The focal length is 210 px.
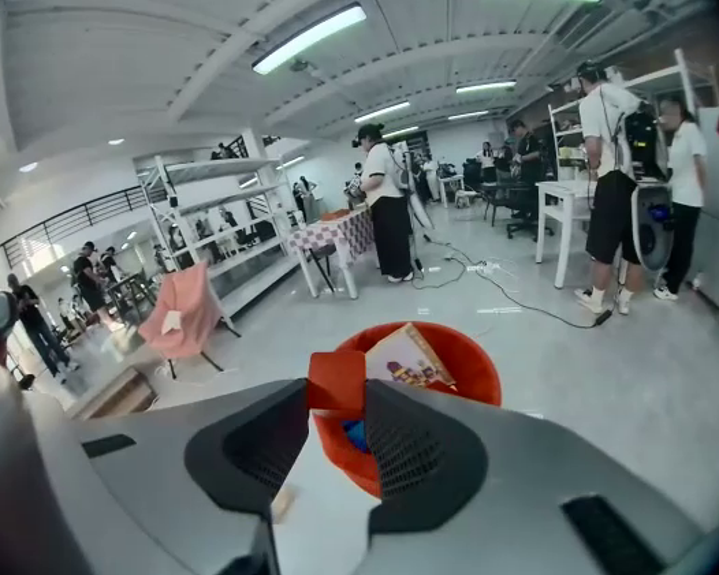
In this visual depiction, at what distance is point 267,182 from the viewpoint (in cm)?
296.3

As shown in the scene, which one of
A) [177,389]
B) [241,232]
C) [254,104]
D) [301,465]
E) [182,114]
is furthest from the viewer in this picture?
[241,232]

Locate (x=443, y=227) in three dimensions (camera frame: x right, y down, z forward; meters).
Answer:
(1.428, -0.997, 3.273)

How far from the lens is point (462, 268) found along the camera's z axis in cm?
197.1

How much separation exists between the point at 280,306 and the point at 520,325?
2.17m

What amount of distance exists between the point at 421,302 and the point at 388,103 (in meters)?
4.57

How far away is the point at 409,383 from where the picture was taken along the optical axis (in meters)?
0.26

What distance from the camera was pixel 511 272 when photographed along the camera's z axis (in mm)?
1670

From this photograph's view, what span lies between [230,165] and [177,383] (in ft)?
8.29

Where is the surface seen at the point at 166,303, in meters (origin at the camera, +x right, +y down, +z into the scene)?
(-1.760, 0.175, 1.416)

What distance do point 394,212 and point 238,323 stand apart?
1.97m

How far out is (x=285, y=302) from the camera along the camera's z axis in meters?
2.25

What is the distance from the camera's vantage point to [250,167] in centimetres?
252.2

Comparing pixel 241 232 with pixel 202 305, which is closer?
pixel 202 305

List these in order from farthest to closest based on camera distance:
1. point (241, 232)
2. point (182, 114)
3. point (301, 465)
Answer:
point (241, 232) > point (182, 114) > point (301, 465)

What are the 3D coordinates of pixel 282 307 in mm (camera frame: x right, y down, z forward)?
(-842, 231, 2142)

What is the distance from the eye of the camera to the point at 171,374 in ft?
4.52

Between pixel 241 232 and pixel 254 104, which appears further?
pixel 241 232

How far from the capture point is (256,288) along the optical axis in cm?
243.0

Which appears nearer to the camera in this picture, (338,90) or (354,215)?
(354,215)

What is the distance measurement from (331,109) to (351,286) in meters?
3.87

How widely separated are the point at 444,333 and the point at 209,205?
9.198 ft

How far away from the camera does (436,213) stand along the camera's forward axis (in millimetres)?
4202
